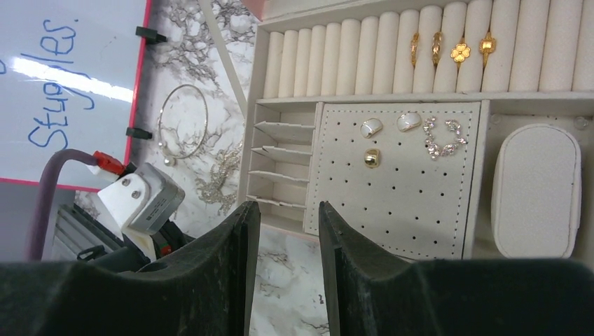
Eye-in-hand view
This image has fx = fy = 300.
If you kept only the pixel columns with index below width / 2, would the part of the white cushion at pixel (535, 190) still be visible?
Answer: no
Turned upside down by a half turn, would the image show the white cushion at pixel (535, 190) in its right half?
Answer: no
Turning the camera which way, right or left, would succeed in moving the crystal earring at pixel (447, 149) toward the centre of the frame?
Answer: right
